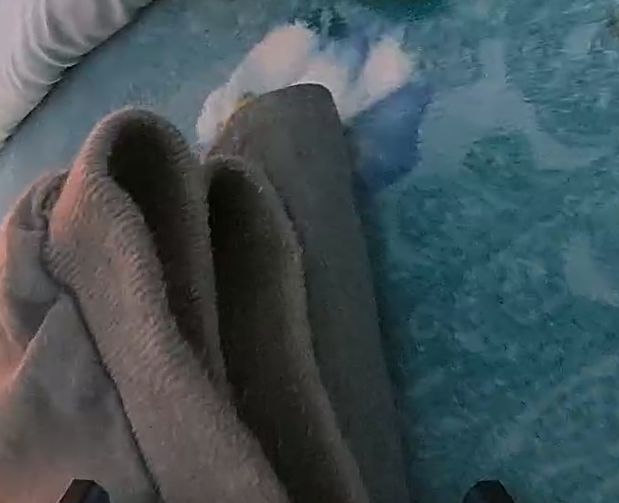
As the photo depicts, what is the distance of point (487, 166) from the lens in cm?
12.3

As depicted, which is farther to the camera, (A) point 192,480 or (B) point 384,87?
(B) point 384,87

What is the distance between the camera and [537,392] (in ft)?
0.346

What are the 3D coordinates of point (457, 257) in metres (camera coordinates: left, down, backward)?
(-0.034, 0.001, -0.125)

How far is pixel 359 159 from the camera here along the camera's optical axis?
0.150 m

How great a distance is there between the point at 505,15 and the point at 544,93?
0.082 feet

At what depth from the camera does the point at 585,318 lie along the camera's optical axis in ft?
0.334

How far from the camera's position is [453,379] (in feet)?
0.393

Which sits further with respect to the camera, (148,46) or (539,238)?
(148,46)

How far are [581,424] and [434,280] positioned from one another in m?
0.047

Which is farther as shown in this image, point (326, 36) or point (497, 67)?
point (326, 36)

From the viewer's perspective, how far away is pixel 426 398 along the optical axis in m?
0.124

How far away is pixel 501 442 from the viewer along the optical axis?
0.357 feet

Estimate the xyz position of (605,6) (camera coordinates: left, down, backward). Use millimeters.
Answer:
(-67, -58, -106)

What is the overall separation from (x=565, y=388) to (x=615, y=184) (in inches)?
1.67

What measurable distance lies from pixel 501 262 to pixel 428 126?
4.0cm

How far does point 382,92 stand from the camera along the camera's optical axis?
0.149 meters
